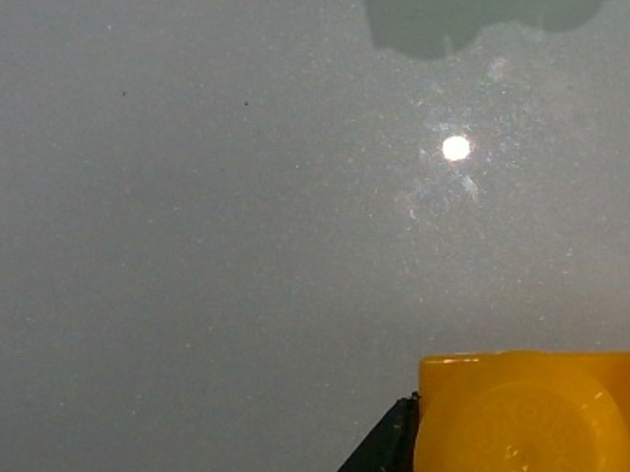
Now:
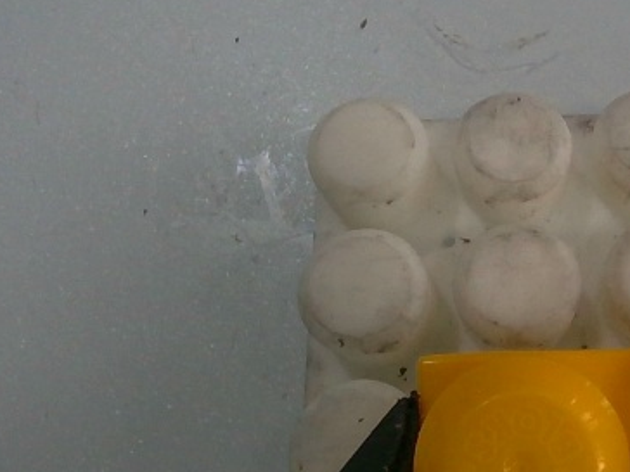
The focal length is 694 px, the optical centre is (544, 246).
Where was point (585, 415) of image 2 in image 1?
moved
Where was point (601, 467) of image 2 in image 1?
moved
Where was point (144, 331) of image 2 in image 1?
out of view
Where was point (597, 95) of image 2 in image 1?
out of view
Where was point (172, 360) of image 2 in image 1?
out of view
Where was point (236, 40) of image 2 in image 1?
out of view
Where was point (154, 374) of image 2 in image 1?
out of view
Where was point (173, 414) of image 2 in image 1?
out of view
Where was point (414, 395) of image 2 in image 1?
on the gripper
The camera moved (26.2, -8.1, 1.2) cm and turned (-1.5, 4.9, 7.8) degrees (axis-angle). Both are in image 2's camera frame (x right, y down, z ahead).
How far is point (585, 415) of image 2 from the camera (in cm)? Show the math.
Match in image 1: it moved, so can't triangulate
Depth by eye ≈ 7.9 cm
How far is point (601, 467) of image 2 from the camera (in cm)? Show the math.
Match in image 1: it moved, so can't triangulate
Depth by eye ≈ 7.7 cm
